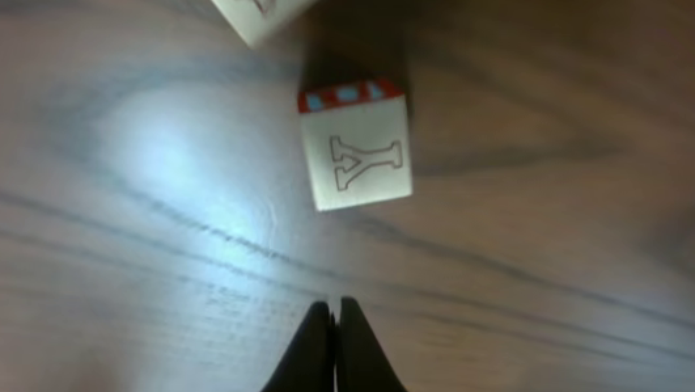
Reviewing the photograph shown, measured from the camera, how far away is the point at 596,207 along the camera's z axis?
170mm

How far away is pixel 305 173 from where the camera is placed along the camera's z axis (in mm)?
150

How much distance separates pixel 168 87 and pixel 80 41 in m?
0.028

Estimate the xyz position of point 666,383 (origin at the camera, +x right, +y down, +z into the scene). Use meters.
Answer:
(0.156, 0.091, 0.217)

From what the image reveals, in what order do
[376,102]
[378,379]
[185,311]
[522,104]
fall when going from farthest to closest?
1. [185,311]
2. [522,104]
3. [376,102]
4. [378,379]

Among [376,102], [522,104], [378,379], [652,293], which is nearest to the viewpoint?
[378,379]

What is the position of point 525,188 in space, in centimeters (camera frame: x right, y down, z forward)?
(6.7, -0.3, 16.3)

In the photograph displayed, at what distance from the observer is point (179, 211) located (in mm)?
150

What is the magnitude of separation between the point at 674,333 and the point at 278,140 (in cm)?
20.1

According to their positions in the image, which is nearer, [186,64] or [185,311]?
[186,64]

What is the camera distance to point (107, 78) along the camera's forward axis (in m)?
0.129

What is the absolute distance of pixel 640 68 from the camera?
14.8 cm

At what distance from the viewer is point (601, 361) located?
206mm

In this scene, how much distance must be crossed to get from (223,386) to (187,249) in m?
0.070

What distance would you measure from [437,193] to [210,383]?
12.8cm

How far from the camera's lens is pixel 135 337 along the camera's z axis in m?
0.171

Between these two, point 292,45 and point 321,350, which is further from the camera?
point 292,45

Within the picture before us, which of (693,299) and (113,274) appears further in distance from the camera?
(693,299)

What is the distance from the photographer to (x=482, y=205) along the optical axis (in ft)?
0.537

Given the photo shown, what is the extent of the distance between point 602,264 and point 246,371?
15.8cm

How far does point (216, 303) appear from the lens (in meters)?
0.169

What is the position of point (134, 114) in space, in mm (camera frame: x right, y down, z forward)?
(-70, -27, 134)
